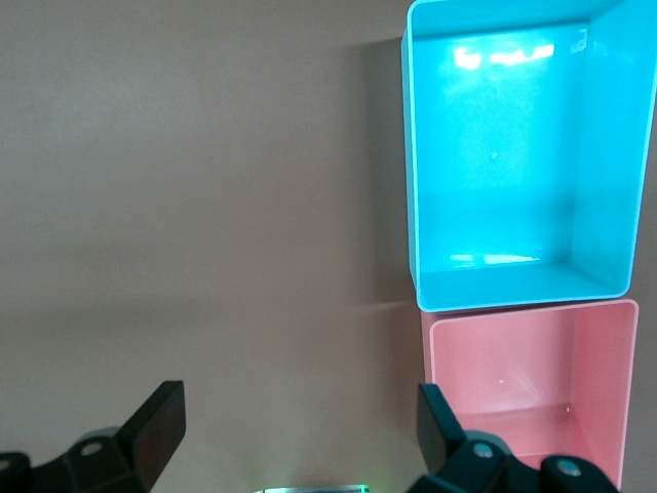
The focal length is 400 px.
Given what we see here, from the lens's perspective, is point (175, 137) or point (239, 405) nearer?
point (175, 137)

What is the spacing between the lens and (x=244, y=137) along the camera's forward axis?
1.610 ft

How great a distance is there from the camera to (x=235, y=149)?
0.495 m

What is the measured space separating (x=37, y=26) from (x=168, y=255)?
304mm

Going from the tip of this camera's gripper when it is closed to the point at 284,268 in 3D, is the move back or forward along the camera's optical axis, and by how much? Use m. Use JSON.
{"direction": "forward", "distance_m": 0.373}

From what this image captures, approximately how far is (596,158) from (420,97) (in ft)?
0.728

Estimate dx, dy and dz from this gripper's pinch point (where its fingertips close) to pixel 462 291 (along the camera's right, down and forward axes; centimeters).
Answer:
(17.0, -0.7, 31.9)

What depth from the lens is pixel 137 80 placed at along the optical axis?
47.4 cm

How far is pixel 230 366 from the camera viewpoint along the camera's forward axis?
0.576 m

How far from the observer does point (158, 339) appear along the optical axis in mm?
565

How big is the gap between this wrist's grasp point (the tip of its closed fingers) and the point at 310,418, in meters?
0.480

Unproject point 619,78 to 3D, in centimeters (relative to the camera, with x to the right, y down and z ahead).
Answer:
(31.0, -18.2, 42.3)

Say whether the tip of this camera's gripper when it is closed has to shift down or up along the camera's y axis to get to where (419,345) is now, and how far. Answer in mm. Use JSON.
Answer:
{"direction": "down", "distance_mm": 79}

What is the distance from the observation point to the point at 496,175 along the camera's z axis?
504mm

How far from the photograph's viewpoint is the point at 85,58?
46.7cm

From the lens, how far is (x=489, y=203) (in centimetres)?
51.4

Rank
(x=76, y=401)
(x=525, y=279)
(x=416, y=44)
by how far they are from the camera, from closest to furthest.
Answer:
(x=416, y=44) → (x=525, y=279) → (x=76, y=401)

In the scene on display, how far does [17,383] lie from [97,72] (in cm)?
46.5

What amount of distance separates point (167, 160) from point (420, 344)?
42.1cm

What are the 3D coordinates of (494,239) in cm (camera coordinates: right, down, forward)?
(21.7, -1.1, 52.8)

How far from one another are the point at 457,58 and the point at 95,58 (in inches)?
16.88

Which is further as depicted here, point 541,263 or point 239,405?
point 239,405

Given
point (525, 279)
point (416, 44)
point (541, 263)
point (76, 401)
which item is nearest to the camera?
point (416, 44)

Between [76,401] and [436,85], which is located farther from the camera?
[76,401]

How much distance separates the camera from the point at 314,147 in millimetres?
494

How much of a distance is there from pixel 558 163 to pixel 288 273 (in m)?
0.375

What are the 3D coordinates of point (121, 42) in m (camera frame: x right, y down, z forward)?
(-0.246, -0.242, 0.463)
